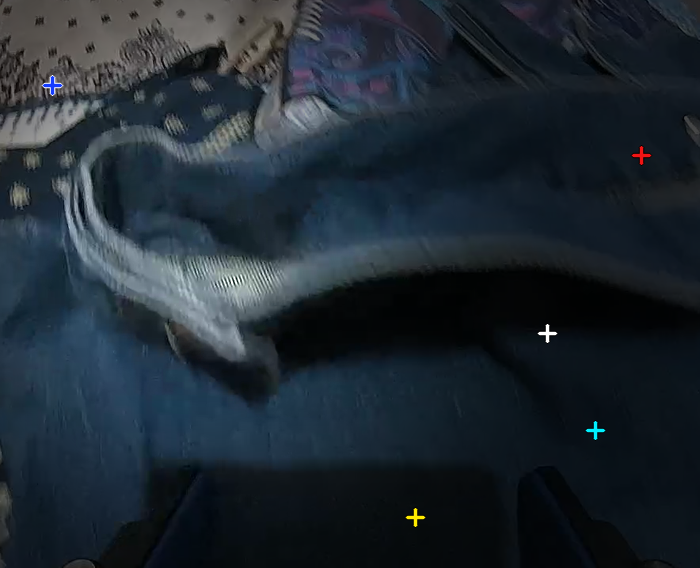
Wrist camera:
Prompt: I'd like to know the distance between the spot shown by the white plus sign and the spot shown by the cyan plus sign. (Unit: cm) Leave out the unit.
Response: 3.0

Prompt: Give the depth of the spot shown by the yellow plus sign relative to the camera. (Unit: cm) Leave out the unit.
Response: 10.6

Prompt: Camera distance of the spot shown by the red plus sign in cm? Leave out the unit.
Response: 13.3

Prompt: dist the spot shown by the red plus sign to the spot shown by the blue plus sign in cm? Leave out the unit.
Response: 31.0

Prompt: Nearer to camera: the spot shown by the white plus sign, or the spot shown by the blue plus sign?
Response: spot shown by the white plus sign

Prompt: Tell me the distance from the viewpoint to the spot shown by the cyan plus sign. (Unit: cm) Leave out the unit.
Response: 11.3

